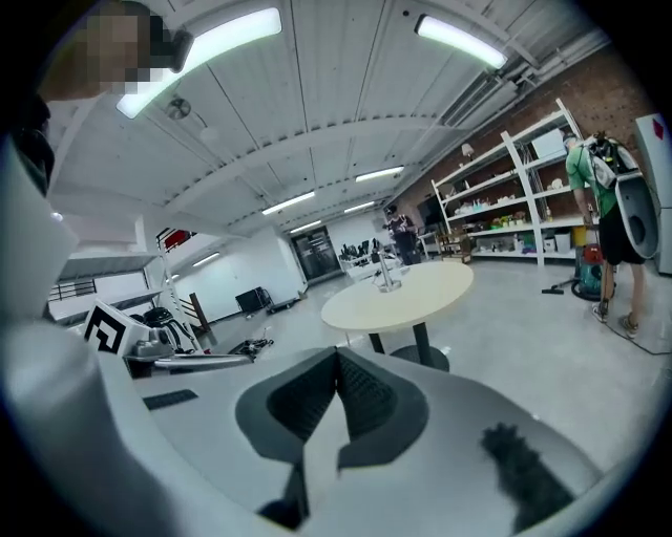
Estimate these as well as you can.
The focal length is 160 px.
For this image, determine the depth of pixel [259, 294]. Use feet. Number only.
15.8

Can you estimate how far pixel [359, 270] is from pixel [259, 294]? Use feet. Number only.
13.1

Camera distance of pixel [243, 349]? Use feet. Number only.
7.6

